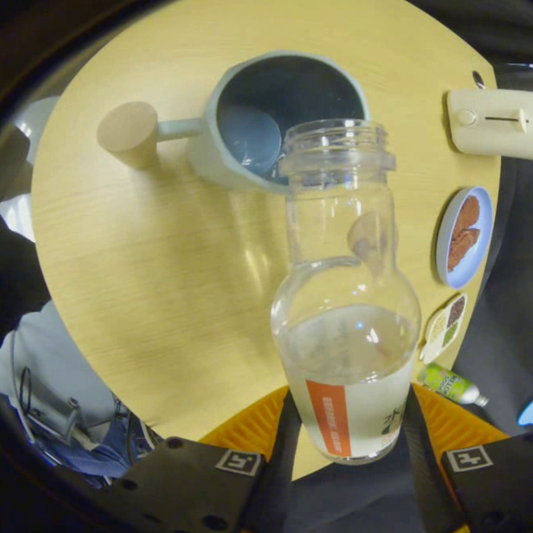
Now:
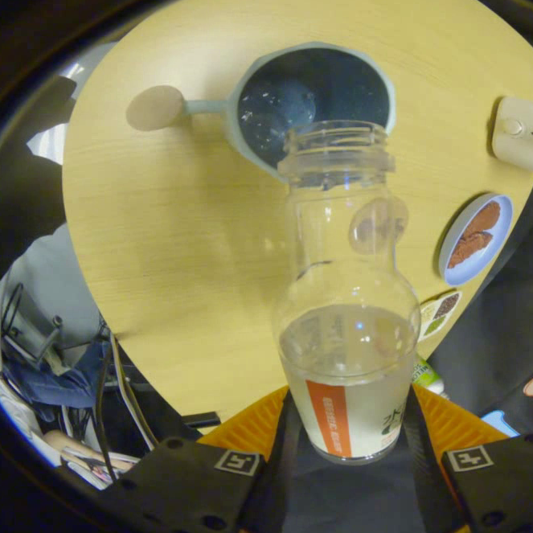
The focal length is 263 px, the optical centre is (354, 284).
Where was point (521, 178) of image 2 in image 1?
[488, 167]
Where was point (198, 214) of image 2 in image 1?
[185, 254]
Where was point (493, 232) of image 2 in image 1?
[478, 226]
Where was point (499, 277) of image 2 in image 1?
[495, 271]
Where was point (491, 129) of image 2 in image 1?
[447, 125]
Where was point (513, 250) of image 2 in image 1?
[500, 241]
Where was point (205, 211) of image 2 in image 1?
[192, 250]
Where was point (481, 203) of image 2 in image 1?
[461, 200]
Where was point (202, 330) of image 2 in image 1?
[217, 383]
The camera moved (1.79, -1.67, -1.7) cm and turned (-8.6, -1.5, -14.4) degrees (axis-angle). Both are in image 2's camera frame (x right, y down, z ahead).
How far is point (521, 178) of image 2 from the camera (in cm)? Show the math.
Match in image 1: (488, 167)
Lens distortion: too large to triangulate
Depth by eye: about 41.5 cm
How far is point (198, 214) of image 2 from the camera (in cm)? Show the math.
Match in image 1: (185, 254)
Lens distortion: too large to triangulate
Depth by eye: about 19.0 cm
